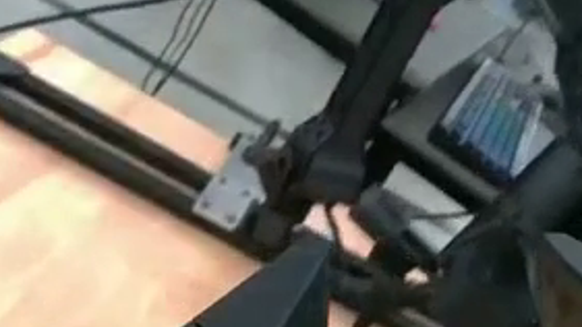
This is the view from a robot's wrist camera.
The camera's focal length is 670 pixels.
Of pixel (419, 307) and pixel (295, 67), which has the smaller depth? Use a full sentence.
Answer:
Weighing pixel (419, 307) against pixel (295, 67) for camera distance, the nearer is pixel (419, 307).
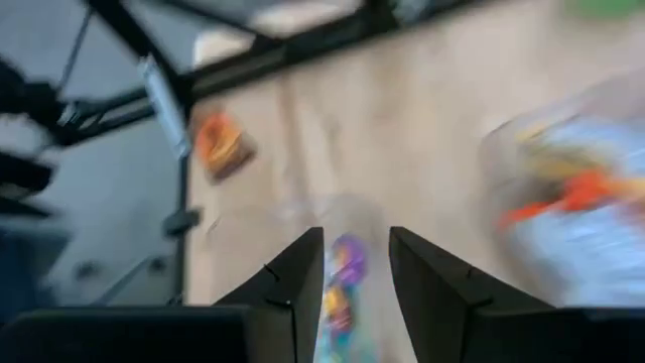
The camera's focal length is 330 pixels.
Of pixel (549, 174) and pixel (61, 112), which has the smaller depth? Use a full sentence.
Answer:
Weighing pixel (549, 174) against pixel (61, 112) for camera distance, the nearer is pixel (549, 174).
